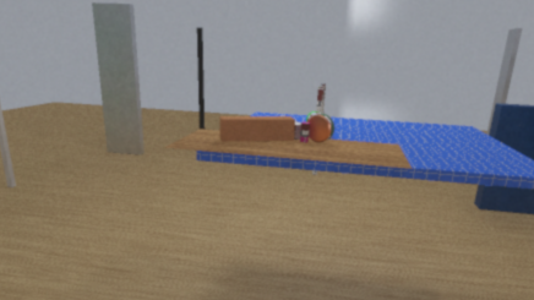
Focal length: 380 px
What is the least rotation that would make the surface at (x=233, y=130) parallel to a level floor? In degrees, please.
90
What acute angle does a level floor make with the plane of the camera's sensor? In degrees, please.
76
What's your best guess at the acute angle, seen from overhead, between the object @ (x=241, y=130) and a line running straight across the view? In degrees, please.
11
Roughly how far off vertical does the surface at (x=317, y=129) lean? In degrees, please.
0
